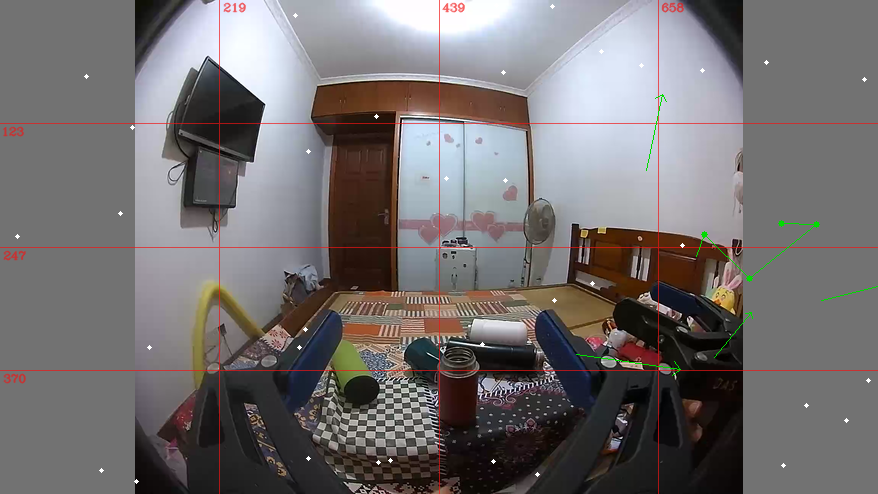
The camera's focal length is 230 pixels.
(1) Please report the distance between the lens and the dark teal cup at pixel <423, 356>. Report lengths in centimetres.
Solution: I'd estimate 41.1cm.
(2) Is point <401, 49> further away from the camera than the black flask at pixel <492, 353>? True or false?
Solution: true
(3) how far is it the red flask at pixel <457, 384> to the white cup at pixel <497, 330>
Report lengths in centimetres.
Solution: I'd say 23.9cm.
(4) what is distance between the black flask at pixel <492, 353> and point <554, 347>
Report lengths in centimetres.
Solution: 37.4cm or so.
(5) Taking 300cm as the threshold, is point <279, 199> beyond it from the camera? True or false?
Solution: false
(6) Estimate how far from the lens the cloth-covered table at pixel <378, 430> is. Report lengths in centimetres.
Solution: 26.1cm, roughly.
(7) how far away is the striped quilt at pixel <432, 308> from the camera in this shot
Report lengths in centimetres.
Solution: 131.2cm.
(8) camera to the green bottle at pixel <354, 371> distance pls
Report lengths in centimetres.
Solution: Looks like 33.3cm.
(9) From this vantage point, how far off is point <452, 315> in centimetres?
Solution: About 120.9cm.
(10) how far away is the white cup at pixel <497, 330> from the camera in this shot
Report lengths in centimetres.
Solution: The white cup at pixel <497, 330> sits about 48.6cm away.
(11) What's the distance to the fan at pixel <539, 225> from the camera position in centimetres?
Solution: Looks like 197.7cm.
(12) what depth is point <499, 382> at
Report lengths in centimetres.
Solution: Point <499, 382> sits about 39.1cm away.
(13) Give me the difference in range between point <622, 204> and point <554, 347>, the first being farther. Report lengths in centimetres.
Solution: The gap is 110.6cm.
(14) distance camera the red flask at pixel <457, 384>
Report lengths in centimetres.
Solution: It's roughly 27.2cm from the lens.
